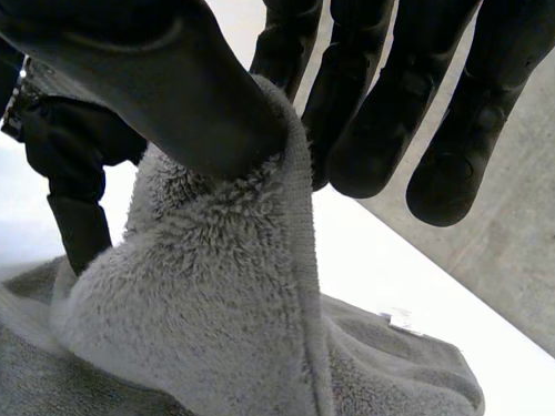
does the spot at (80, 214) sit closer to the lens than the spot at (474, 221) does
yes
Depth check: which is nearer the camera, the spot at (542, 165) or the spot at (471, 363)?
the spot at (471, 363)
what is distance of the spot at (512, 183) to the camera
68.1 cm
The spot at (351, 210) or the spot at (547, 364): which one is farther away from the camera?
the spot at (351, 210)
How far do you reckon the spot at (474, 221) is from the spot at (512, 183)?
8.6 cm
